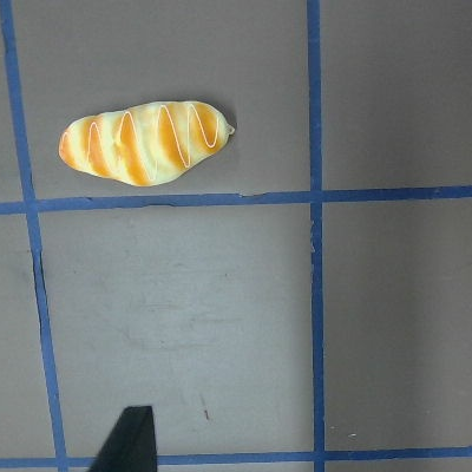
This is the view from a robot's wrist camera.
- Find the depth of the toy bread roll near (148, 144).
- approx. 416 millimeters
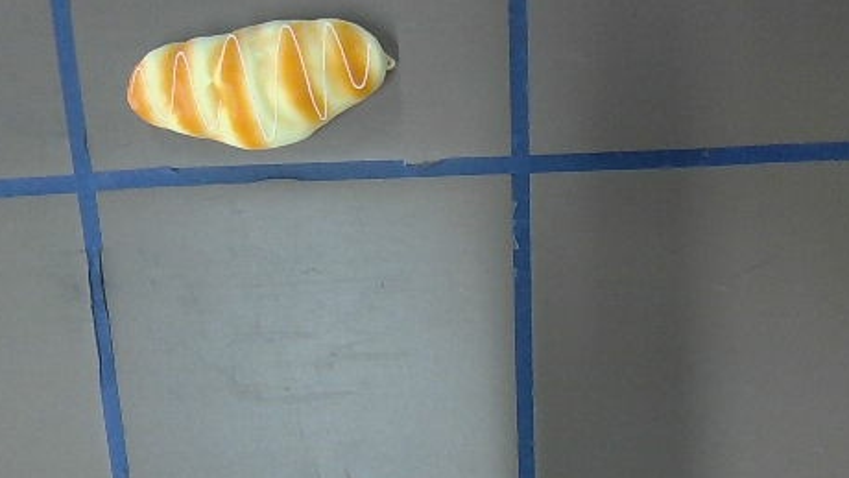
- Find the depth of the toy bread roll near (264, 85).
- approx. 430 millimeters
